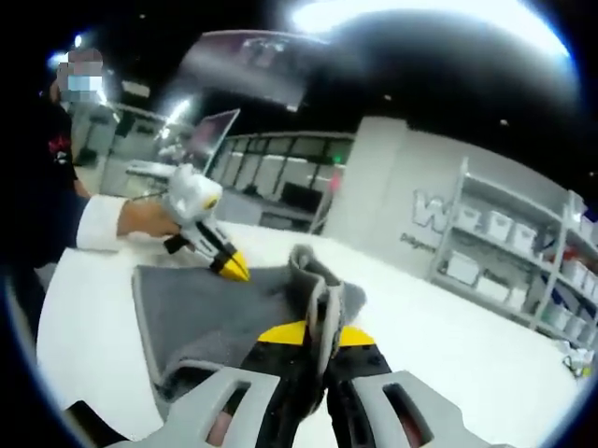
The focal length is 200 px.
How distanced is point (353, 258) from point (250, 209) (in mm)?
1721

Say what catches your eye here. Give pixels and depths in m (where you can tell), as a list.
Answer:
- laptop (210, 134): 0.555 m
- towel (206, 309): 0.197 m
- shelves (505, 246)

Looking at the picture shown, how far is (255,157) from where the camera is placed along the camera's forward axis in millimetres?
5008

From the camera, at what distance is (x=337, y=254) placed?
832mm

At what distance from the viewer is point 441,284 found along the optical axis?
204.3 cm

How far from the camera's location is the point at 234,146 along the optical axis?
5585 mm

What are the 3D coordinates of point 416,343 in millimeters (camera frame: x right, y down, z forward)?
(182, 196, 272)

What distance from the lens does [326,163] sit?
3.794m

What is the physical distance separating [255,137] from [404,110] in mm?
4214

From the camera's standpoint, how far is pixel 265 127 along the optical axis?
4906mm

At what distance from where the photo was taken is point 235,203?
2417 mm

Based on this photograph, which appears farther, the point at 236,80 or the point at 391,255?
the point at 391,255

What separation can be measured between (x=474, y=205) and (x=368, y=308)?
2.513m

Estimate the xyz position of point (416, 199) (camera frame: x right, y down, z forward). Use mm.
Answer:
(1407, -447, 2406)

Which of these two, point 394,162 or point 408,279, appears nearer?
point 408,279

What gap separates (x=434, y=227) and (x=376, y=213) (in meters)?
0.833

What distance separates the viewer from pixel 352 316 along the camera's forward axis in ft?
0.976

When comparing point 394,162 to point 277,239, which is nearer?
point 277,239
